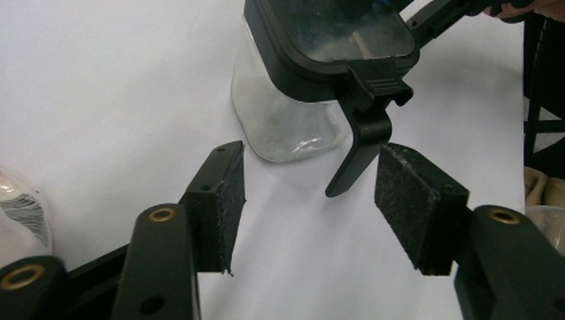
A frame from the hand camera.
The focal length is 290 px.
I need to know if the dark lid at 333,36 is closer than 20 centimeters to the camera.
Yes.

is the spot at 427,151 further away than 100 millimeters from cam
Yes.

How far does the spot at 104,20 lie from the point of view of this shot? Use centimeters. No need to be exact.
About 21 centimeters from the camera.

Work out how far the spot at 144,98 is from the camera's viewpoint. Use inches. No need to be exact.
Somewhere near 7 inches.

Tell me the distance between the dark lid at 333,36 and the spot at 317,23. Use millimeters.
Close to 10 millimeters.

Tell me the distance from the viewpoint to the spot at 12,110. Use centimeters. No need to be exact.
Maybe 16 centimeters.

